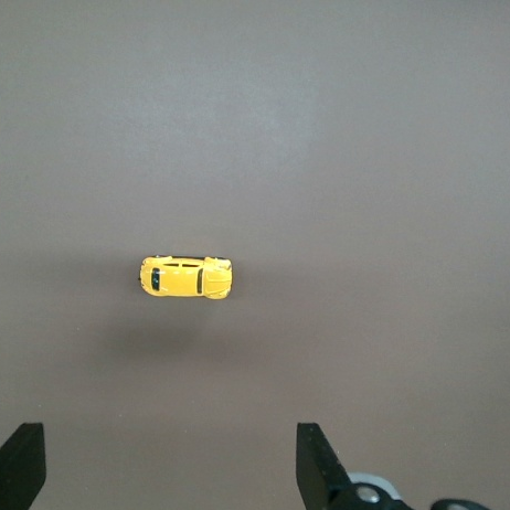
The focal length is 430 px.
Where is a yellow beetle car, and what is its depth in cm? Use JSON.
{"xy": [167, 275], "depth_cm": 46.1}
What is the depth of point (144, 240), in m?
0.498
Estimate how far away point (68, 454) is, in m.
0.558
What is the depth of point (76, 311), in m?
0.518
